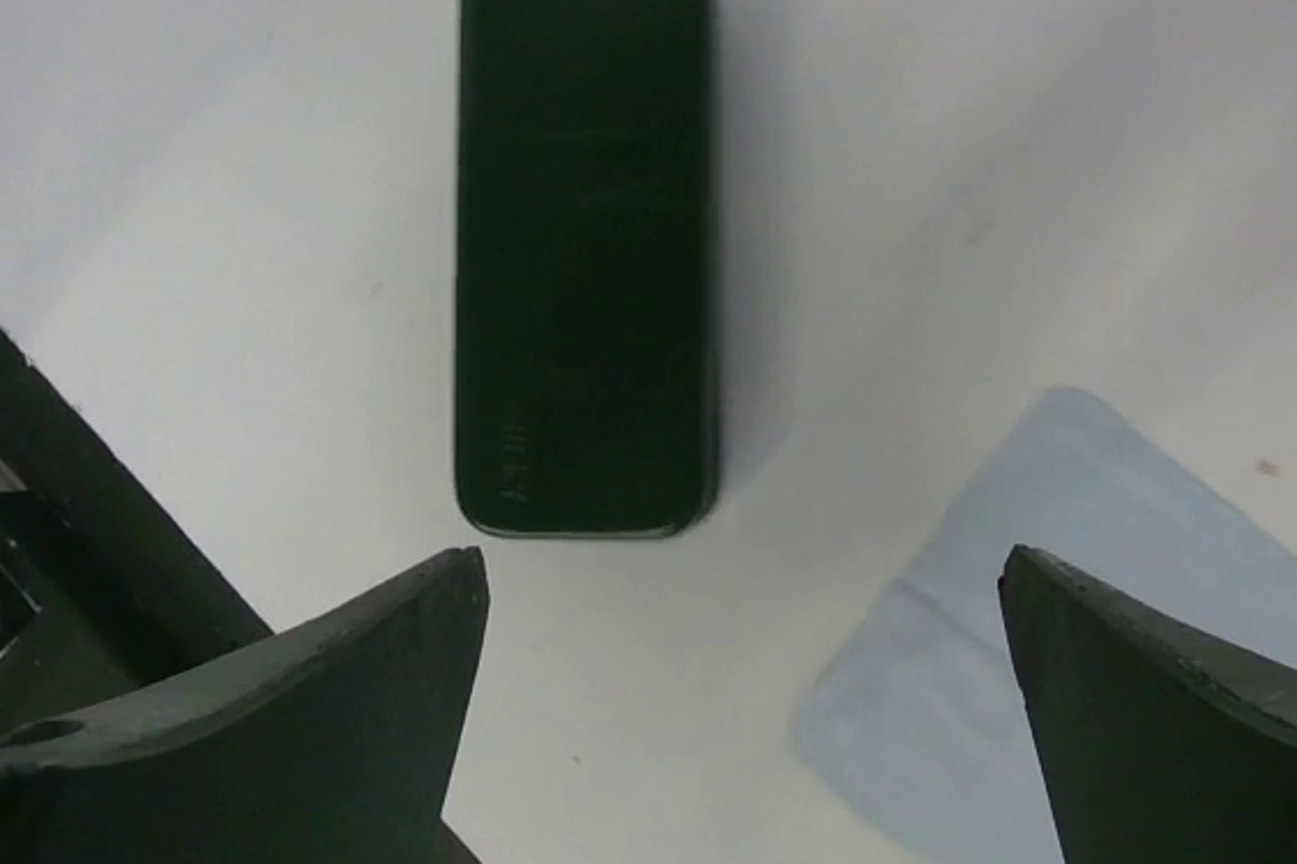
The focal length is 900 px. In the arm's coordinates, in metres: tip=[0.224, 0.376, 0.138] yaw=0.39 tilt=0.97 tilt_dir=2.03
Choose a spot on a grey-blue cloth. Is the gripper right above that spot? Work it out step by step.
Grey-blue cloth: at (913, 726)
Spot straight below the gripper: (782, 553)
Gap right in the picture ≈ 0.037 m
Gap up in the picture ≈ -0.050 m
Picture right, in the arm's axes = (cos(yaw), sin(yaw)) = (cos(0.39), sin(0.39)) = (0.925, 0.380)
Picture up, in the arm's axes = (-sin(yaw), cos(yaw)) = (-0.380, 0.925)
Move = gap right × picture right + gap up × picture up = 0.037 × (0.925, 0.380) + (-0.050) × (-0.380, 0.925) = (0.053, -0.032) m
New position = tip + move = (0.224, 0.376) + (0.053, -0.032) = (0.277, 0.344) m
Distance to move = √(0.053² + (-0.032)²) = 0.062 m
Lined up (within 0.02 m)? 0.062 ≥ 0.02, so no
